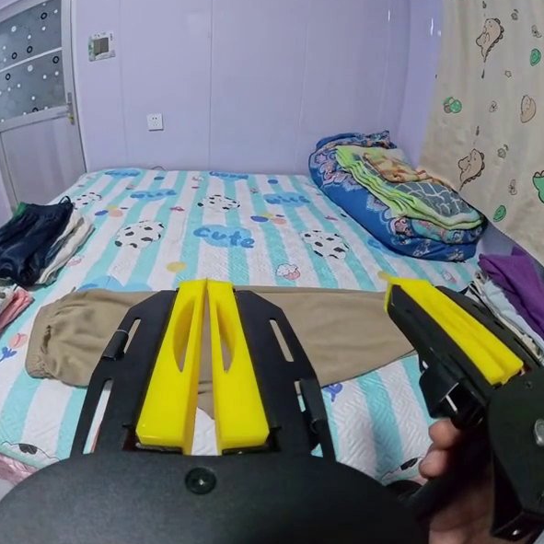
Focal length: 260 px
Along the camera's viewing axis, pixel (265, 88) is 1.46 m out.
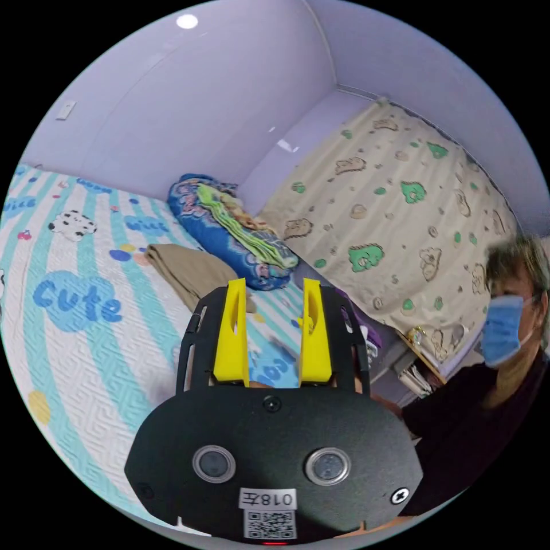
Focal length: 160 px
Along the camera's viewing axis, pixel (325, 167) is 1.13 m out.
